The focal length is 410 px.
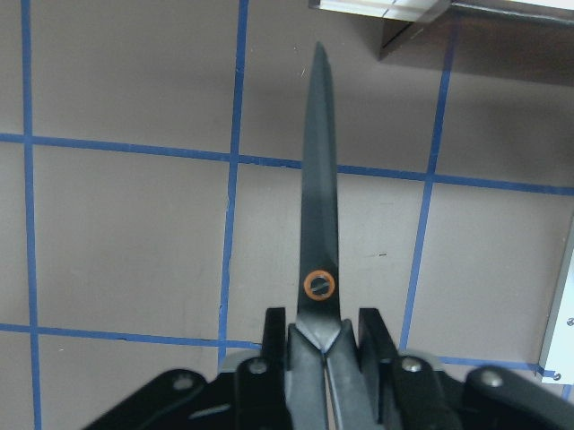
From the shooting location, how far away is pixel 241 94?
48.1 cm

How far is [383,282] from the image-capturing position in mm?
522

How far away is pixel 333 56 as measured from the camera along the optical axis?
0.479 meters

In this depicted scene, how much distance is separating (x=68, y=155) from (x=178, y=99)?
0.472ft

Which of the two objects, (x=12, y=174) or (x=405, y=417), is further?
(x=12, y=174)

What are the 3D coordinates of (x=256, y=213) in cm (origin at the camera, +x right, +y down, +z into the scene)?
(-4.2, 0.0, 50.2)

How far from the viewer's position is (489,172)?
19.94 inches

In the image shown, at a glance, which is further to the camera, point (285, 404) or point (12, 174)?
point (12, 174)

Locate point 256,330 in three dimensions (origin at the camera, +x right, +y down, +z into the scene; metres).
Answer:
(-0.044, 0.147, 0.524)

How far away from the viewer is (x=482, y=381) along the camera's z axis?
0.106 metres

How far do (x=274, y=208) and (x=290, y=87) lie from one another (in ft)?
0.469

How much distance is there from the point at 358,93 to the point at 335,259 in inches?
14.86

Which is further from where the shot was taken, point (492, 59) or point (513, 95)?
point (513, 95)

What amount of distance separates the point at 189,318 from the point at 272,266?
0.123 metres

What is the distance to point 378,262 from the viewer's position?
51.8 centimetres

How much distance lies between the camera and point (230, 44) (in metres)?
0.472

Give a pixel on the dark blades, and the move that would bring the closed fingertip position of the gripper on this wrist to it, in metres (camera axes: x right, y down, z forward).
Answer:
[319, 225], offset (-0.001, -0.054, -0.011)

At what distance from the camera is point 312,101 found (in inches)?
6.01
